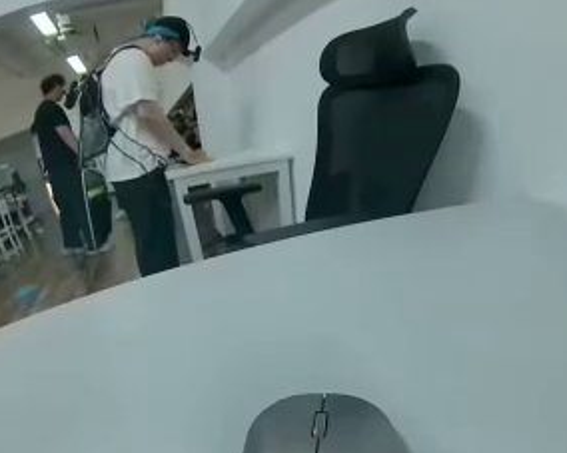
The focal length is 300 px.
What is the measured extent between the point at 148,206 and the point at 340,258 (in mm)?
1482

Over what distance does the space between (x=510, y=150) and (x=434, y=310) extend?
57.3 cm

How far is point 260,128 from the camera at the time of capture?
1860 millimetres

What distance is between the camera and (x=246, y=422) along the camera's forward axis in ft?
0.393

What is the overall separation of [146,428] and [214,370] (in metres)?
0.050

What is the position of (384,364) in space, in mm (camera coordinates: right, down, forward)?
(56, 74, 148)

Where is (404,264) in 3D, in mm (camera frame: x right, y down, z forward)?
(112, 31, 268)

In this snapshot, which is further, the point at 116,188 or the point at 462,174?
the point at 116,188

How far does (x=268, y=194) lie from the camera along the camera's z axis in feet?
5.647

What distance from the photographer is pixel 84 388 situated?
6.03 inches

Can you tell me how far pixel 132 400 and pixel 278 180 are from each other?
1490 mm

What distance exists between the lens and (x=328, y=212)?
3.160 ft

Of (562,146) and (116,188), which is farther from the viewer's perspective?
(116,188)

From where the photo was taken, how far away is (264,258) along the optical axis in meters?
0.311

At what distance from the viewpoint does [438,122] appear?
60.6 cm

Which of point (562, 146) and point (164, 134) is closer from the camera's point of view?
point (562, 146)

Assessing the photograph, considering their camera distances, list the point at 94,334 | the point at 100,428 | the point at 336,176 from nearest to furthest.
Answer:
the point at 100,428 < the point at 94,334 < the point at 336,176

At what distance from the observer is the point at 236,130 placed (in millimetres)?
2274

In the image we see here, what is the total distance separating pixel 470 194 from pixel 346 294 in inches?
24.36

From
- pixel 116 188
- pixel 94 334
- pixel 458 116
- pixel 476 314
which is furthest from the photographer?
pixel 116 188

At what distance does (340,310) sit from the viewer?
0.204 meters

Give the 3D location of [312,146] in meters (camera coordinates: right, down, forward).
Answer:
(0.122, -0.351, 1.365)

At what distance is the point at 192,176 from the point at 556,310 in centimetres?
143.2
